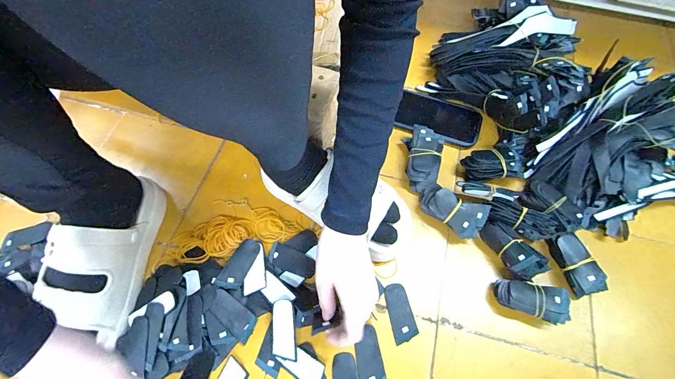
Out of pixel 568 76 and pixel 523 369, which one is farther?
pixel 568 76

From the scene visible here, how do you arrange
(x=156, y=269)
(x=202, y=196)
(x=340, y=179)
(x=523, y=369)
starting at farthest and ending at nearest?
(x=202, y=196)
(x=156, y=269)
(x=523, y=369)
(x=340, y=179)

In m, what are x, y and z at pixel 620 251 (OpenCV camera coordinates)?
(0.413, 0.090, 0.450)

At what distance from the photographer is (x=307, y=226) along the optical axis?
470 millimetres

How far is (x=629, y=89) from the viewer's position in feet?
1.423

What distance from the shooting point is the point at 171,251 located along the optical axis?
1.480 feet

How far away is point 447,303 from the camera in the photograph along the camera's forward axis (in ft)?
1.388

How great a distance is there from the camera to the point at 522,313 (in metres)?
0.414

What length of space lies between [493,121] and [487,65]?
98 millimetres

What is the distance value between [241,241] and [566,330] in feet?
1.491

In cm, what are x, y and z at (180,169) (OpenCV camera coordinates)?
(-26.0, -3.4, 51.3)

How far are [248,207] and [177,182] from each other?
128 millimetres

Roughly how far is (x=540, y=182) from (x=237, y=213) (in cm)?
46.3

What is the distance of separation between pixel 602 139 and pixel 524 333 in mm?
291

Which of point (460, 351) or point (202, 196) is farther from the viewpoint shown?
point (202, 196)

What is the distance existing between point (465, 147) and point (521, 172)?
0.094 meters

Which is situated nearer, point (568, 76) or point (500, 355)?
point (500, 355)

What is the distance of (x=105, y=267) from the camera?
1.209 feet

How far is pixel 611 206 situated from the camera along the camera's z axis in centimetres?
45.2

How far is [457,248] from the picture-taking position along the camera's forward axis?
18.07 inches

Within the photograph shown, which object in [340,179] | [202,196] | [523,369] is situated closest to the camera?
[340,179]

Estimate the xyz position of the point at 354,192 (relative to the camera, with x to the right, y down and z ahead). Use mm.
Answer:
(18, 3, 328)

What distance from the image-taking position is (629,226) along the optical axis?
0.453 meters
